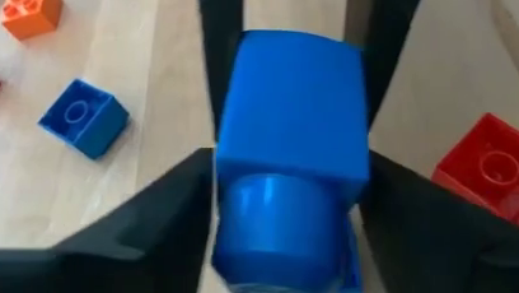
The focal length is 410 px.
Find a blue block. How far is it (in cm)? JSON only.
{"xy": [87, 116], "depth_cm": 21.3}
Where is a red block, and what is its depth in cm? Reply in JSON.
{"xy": [499, 168], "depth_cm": 14.7}
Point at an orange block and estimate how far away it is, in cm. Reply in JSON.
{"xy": [33, 5], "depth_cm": 28.1}
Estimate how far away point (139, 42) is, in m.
0.263
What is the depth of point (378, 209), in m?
0.091
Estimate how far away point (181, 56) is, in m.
0.246
